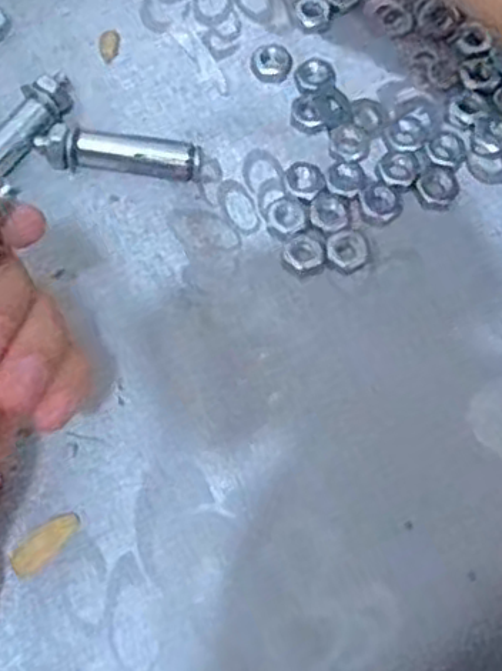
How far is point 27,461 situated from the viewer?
260mm

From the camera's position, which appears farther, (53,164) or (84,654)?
(53,164)

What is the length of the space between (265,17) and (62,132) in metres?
0.091

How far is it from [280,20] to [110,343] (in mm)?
137

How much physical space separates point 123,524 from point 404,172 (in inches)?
5.68

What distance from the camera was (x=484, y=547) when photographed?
0.256m

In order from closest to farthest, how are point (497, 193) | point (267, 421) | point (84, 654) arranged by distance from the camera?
point (84, 654), point (267, 421), point (497, 193)

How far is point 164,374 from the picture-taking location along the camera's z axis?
270 millimetres

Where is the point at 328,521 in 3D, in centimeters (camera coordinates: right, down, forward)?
(2.2, 5.3, 25.8)

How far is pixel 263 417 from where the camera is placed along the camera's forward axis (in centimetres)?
26.7

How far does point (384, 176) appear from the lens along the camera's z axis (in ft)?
0.960

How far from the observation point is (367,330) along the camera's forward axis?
27.8 cm

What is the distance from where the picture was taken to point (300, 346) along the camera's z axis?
0.275 meters

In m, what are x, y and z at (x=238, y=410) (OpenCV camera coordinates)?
(-0.004, 0.022, 0.267)

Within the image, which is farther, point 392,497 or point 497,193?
point 497,193

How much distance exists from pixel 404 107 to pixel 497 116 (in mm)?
32

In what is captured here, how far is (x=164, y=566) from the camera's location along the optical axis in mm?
249

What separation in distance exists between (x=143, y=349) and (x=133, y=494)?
44 mm

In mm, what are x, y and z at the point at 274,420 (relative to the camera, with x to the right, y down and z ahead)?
(7, 25, 266)

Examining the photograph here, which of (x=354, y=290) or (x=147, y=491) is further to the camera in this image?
(x=354, y=290)

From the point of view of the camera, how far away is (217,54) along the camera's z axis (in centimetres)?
31.0

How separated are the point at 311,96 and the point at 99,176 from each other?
0.260ft

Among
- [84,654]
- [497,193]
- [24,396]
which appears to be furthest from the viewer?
[497,193]
